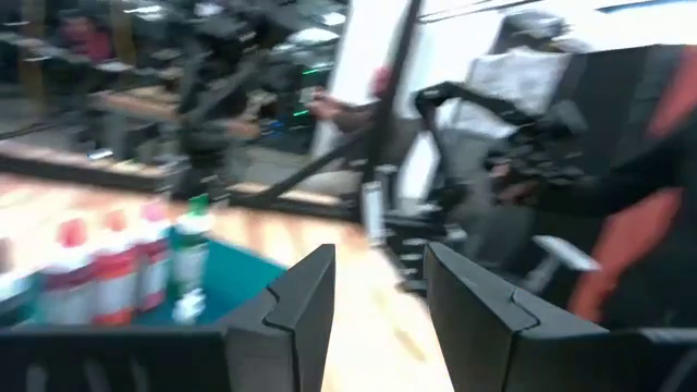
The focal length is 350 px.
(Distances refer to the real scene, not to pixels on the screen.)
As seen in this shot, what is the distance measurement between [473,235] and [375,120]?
1.37m

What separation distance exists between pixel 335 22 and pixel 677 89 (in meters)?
2.92

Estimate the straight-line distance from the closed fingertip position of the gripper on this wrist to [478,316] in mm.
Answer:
43

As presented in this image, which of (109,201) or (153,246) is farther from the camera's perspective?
(109,201)

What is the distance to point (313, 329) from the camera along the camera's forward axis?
74 mm

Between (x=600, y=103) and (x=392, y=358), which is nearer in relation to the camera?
(x=392, y=358)

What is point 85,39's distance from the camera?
3370 mm

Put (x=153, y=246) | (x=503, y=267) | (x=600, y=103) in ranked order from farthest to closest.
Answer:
(x=503, y=267) > (x=600, y=103) > (x=153, y=246)

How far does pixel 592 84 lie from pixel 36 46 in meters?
4.59

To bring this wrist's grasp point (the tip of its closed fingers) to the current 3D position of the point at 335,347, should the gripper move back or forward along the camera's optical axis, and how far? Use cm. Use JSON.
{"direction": "forward", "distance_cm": 30.5}

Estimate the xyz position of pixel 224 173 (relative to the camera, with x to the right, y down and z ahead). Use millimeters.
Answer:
(-262, -53, 731)

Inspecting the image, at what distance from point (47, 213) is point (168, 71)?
0.948 ft

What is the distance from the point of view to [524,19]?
7.120 ft

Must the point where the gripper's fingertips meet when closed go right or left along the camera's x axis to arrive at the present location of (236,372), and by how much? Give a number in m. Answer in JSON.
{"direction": "left", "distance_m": 0.023}

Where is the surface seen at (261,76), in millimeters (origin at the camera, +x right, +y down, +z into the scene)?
(-128, -176, 504)

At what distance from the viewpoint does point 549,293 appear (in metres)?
1.65

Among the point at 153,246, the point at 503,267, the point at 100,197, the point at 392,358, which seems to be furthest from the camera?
the point at 503,267

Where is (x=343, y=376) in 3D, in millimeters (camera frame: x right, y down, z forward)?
(-8, 188, 374)

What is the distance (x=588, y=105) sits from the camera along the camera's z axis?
1632 millimetres

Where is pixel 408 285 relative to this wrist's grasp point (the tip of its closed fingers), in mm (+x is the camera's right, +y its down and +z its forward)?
(89, 130, 498)

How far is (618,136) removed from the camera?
4.772 ft

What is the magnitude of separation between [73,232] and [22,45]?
175.90 inches

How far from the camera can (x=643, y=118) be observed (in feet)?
4.50

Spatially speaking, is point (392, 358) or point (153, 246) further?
point (392, 358)

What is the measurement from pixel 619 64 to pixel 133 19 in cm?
389.7

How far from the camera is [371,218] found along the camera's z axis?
2.655ft

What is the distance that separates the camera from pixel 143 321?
36.8cm
